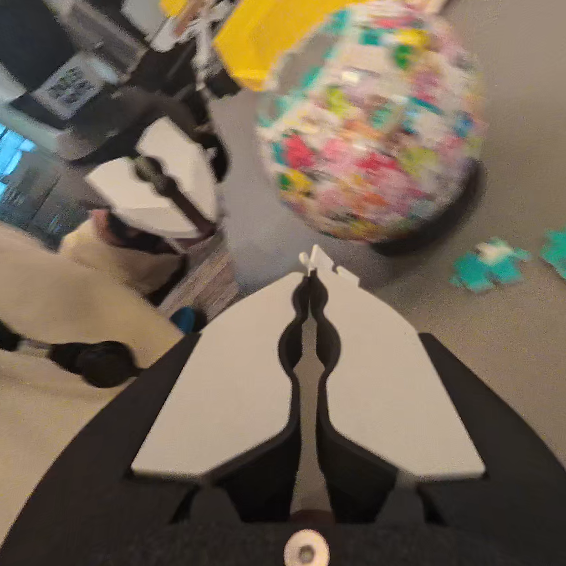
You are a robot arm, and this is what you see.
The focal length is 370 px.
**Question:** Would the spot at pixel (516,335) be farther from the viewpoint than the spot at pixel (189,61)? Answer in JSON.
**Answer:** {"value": false}

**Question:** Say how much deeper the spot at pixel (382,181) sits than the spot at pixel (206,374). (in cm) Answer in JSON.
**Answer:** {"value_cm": 10}

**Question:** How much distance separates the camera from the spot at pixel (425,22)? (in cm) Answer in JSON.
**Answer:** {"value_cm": 17}

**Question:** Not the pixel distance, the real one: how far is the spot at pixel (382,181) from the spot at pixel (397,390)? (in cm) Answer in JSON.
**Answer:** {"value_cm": 13}

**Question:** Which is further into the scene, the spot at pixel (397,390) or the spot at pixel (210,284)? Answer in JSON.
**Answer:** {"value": "spot at pixel (210,284)"}

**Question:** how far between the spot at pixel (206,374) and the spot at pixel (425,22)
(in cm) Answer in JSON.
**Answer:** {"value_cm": 19}

